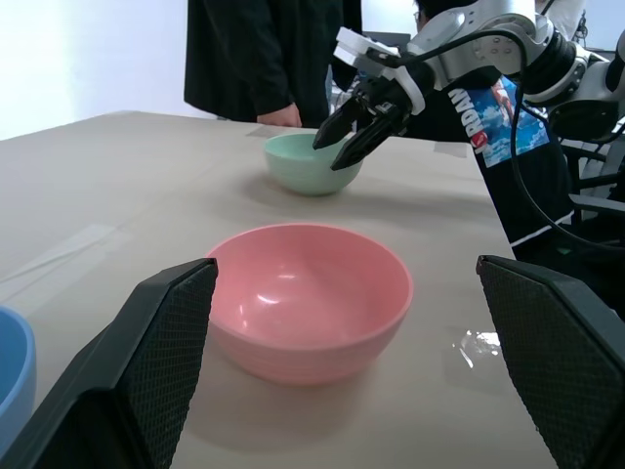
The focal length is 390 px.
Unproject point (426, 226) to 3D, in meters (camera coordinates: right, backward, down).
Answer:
(0.129, -0.438, -0.011)

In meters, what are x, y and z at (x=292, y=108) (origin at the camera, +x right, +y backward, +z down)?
(-0.048, -0.896, -0.297)

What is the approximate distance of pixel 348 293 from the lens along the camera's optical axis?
0.292 metres

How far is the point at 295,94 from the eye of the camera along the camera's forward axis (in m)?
0.912

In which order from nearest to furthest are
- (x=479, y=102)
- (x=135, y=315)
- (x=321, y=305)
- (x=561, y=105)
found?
(x=135, y=315), (x=321, y=305), (x=561, y=105), (x=479, y=102)

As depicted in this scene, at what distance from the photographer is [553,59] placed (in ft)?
1.249

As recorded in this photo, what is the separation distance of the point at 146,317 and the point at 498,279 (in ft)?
0.260

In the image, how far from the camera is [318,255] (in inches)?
12.10

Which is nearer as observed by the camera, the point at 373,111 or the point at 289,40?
the point at 373,111

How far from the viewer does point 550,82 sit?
39.7 cm

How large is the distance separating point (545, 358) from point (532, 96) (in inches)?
16.94

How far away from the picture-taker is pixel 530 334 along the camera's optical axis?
0.259 ft

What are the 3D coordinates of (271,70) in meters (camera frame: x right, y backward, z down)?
(-0.092, -0.860, -0.372)

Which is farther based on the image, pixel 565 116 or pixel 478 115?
pixel 478 115

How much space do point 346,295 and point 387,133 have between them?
206 mm

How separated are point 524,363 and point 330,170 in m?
0.396

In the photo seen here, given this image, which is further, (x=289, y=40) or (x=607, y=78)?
(x=289, y=40)

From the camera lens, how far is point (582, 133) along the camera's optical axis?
0.414 metres

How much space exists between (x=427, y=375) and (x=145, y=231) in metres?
0.315

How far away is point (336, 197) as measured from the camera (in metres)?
0.501

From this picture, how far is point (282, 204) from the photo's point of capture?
481mm

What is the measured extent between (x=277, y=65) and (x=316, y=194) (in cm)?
50.2

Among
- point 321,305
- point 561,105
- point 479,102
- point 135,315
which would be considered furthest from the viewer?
point 479,102
